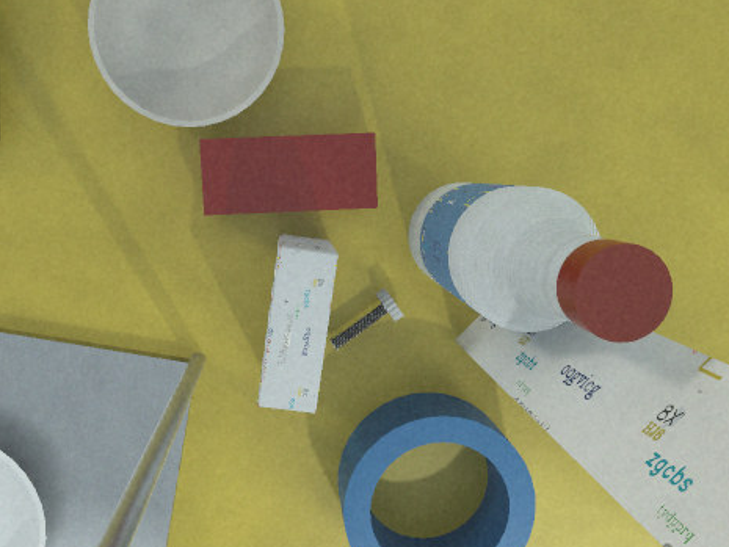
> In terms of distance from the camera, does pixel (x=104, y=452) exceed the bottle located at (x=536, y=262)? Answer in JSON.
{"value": true}
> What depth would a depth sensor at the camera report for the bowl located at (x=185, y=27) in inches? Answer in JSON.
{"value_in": 17.5}
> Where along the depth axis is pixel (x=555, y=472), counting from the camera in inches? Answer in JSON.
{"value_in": 19.7}
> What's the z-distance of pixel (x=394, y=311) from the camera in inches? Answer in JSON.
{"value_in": 18.1}
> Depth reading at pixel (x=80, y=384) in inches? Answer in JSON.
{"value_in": 17.9}
